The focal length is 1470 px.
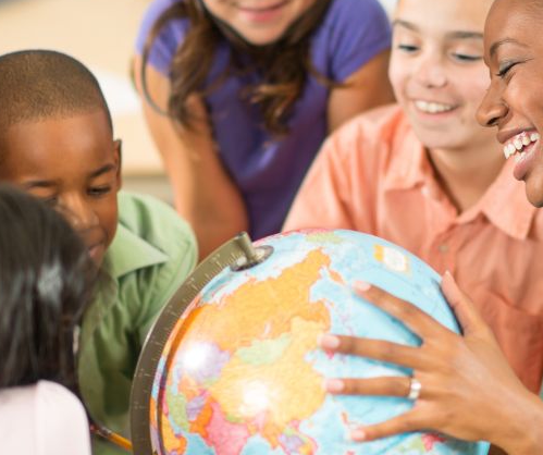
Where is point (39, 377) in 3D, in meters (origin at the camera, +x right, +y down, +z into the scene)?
(-0.26, 0.17, 1.62)

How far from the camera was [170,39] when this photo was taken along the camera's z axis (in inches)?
128

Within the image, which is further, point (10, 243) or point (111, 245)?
point (111, 245)

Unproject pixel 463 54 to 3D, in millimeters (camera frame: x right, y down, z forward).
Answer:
(320, -288, 2444)

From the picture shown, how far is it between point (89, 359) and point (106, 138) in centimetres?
38

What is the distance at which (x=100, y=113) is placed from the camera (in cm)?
229

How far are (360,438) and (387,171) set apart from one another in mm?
1127

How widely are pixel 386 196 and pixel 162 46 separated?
0.80 m

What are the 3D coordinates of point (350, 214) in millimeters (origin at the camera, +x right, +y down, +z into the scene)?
(148, -23, 2733)

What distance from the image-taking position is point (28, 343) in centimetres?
158

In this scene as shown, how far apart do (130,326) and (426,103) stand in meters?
0.62

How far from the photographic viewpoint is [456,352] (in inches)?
66.1

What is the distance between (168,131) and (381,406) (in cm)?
170

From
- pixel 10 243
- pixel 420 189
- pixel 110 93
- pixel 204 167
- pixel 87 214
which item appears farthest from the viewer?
pixel 110 93

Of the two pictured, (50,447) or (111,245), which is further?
(111,245)

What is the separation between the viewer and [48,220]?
1.60 m

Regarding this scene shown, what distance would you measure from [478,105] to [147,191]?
134 cm

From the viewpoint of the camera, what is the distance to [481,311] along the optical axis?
251cm

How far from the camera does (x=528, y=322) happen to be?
8.18 ft

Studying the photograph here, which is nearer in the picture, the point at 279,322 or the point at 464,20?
the point at 279,322

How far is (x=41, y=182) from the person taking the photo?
87.8 inches

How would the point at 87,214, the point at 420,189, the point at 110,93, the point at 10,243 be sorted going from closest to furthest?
the point at 10,243 < the point at 87,214 < the point at 420,189 < the point at 110,93

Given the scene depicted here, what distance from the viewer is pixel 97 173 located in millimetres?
2254
